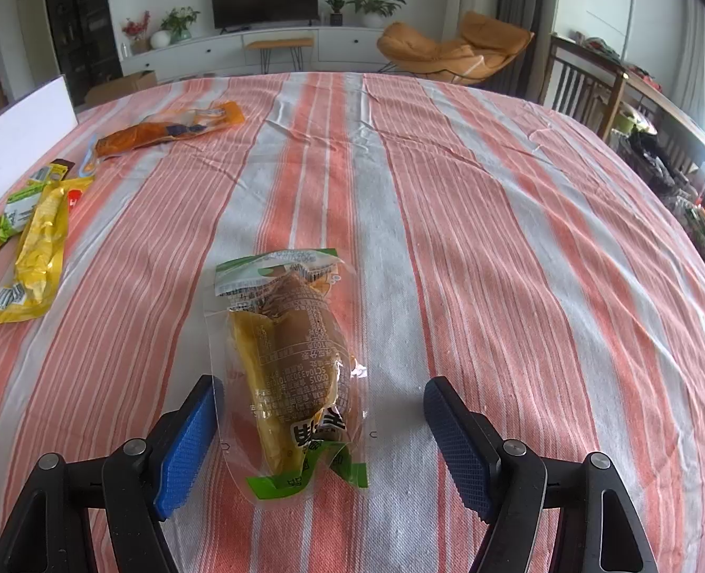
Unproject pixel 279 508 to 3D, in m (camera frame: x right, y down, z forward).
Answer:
(-0.024, 0.077, 0.092)

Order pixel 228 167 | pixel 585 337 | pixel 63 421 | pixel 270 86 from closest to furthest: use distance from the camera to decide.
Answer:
1. pixel 63 421
2. pixel 585 337
3. pixel 228 167
4. pixel 270 86

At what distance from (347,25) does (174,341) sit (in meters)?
2.90

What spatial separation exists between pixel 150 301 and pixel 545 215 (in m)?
0.27

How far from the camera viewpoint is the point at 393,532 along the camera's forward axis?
0.292 feet

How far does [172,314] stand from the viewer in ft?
0.46

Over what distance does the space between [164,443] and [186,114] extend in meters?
0.36

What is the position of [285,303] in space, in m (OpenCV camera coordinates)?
(-0.024, 0.006, 0.113)

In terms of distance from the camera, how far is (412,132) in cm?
28.3

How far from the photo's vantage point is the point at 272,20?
1.98 metres

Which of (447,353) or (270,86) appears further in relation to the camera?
(270,86)

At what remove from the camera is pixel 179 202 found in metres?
0.20

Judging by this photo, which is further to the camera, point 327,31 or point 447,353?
point 327,31

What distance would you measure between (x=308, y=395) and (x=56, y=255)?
0.19 m

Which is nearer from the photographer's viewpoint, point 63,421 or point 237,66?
point 63,421

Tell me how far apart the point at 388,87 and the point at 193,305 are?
0.39 meters

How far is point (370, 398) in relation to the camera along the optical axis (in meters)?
0.12

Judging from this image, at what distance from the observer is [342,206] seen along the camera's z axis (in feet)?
0.65

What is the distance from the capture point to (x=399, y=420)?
0.383ft

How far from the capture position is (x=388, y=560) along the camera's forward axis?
8.2cm

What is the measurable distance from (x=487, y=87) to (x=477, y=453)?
2.52 m

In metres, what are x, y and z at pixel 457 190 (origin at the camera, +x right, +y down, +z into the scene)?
(0.077, -0.070, 0.221)

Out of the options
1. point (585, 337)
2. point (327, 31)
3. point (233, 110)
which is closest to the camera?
point (585, 337)
